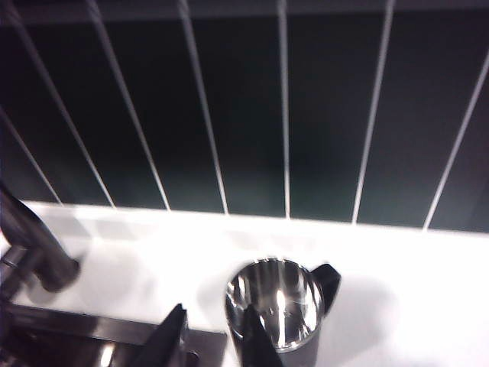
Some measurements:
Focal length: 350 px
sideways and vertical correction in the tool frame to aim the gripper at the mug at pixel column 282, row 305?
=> right 3.6 centimeters and down 18.1 centimeters
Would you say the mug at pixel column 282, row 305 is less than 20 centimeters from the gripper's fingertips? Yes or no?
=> no
